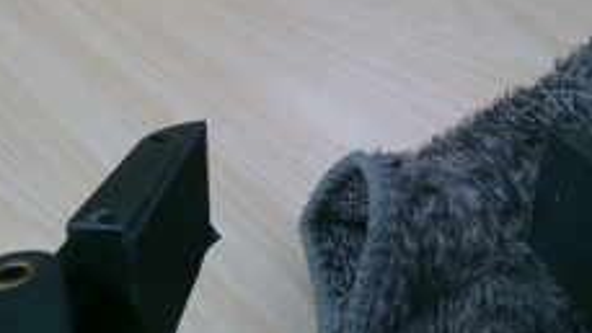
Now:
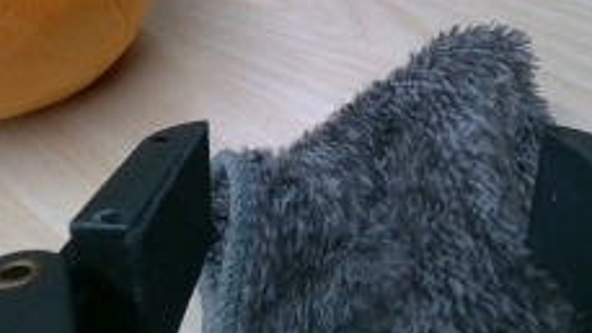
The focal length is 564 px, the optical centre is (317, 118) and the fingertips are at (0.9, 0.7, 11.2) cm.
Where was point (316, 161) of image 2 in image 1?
[450, 169]
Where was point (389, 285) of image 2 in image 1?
[552, 314]
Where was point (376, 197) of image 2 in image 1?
[510, 211]
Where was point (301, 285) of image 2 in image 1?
[434, 302]
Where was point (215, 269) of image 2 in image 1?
[336, 277]
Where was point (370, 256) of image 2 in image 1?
[516, 278]
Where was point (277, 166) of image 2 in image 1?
[417, 173]
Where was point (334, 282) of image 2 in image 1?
[471, 302]
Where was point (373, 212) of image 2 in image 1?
[508, 228]
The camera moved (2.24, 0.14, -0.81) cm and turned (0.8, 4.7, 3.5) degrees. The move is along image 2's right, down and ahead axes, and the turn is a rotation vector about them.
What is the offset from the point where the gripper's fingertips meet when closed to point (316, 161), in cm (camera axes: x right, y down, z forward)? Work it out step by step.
Same point in image 1: (450, 169)
Lens distortion: small
Without the rotation = (450, 169) rotated by (-0.8, -4.7, -3.5) degrees = (405, 169)
Disparity in x = 405 - 316 = 89 px
Pixels from centre = 405 - 317 = 88 px
Depth = (focal length · move right - pixels from centre · move ahead) / disparity = (564 · 2.24 - 88 · (-0.81)) / 89 = (1263.36 - (-71.28)) / 89 = 1334.64 / 89 = 15.0 cm
Right of the camera = (x - centre x) · depth / focal length = (316 - 317) · 15.0 / 564 = 0.0 cm
Down from the camera = (y - centre y) · depth / focal length = (161 - 118) · 15.0 / 564 = 1.1 cm
From the fingertips = (right, down, depth) - fingertips = (0.0, 1.1, 15.0) - (0.9, 0.7, 11.2) = (-0.9, 0.4, 3.8) cm
If I closed now, would that point be between the fingertips? no
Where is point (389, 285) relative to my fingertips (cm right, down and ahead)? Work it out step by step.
Same point in image 1: (552, 314)
Lens distortion: small
Without the rotation = (552, 314) rotated by (-0.8, -4.7, -3.5) degrees = (512, 304)
Disparity in x = 512 - 389 = 123 px
Pixels from centre = 512 - 317 = 195 px
Depth = (focal length · move right - pixels from centre · move ahead) / disparity = (564 · 2.24 - 195 · (-0.81)) / 123 = (1263.36 - (-157.95)) / 123 = 1421.31 / 123 = 11.6 cm
Right of the camera = (x - centre x) · depth / focal length = (389 - 317) · 11.6 / 564 = 1.5 cm
Down from the camera = (y - centre y) · depth / focal length = (285 - 118) · 11.6 / 564 = 3.4 cm
From the fingertips = (right, down, depth) - fingertips = (1.5, 3.4, 11.6) - (0.9, 0.7, 11.2) = (0.6, 2.7, 0.4) cm
If I closed now, would that point be between the fingertips? no
